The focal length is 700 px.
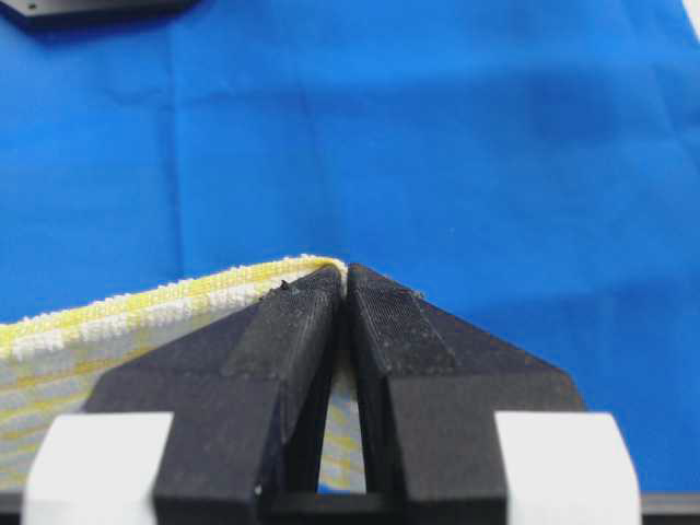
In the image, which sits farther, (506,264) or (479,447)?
(506,264)

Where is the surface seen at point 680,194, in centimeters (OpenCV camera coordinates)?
(16.9, -3.2, 34.2)

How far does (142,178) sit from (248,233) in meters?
0.065

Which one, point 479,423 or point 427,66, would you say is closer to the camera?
point 479,423

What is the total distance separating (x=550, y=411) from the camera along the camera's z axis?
85mm

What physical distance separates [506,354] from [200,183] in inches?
10.69

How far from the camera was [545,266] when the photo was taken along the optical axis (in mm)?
323

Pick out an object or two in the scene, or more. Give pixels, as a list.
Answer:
- yellow hem (165, 301)

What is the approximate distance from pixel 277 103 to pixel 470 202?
4.59 inches

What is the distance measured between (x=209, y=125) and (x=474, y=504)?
0.322 m

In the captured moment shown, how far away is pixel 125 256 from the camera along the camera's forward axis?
328 millimetres

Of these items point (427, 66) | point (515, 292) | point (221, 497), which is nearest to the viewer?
point (221, 497)

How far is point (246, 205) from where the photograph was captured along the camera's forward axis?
343mm

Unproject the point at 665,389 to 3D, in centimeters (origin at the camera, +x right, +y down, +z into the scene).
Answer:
(13.8, 5.5, 29.1)

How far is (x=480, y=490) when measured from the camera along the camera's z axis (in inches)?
2.97

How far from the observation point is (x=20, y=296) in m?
0.316

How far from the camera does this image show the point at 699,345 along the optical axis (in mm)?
301

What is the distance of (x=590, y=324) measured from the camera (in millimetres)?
308
